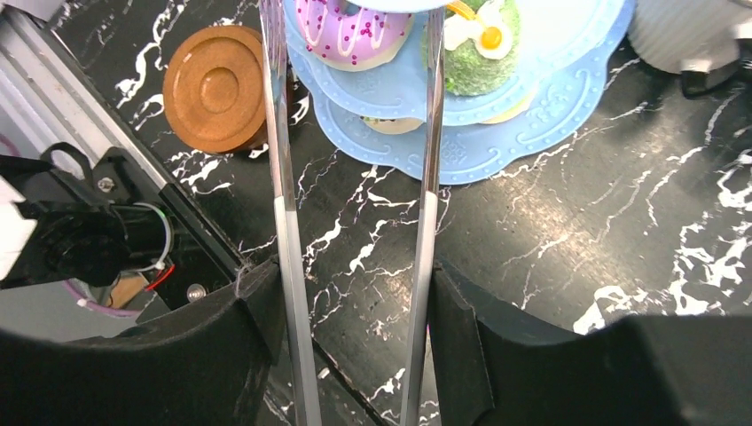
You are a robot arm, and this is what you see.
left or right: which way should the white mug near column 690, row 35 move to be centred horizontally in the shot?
left

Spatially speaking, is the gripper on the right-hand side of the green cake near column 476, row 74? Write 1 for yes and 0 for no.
0

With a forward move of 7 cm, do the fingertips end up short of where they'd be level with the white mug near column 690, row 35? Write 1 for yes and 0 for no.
1

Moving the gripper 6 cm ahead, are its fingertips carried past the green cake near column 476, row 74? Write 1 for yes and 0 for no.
0

